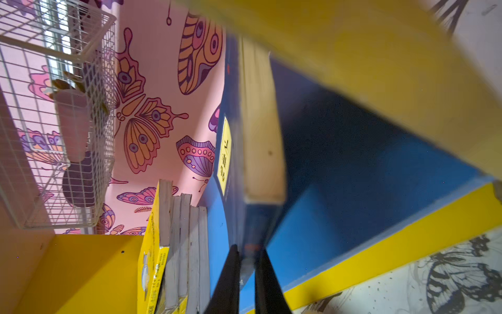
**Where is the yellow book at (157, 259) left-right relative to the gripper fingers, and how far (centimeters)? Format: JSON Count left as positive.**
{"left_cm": 11.1}

